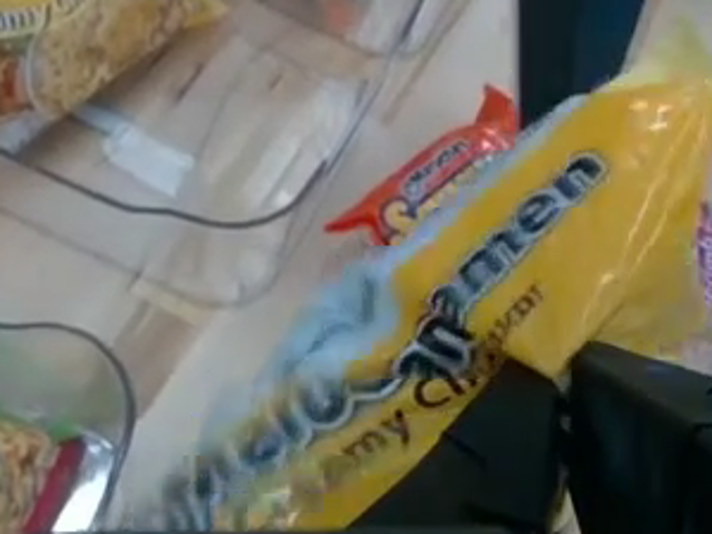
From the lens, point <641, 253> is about 10.0 cm away.
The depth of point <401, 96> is 44.6 cm.
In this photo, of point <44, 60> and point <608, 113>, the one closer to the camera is point <608, 113>.
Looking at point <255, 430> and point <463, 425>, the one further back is point <255, 430>.
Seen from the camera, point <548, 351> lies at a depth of 9.7 cm.
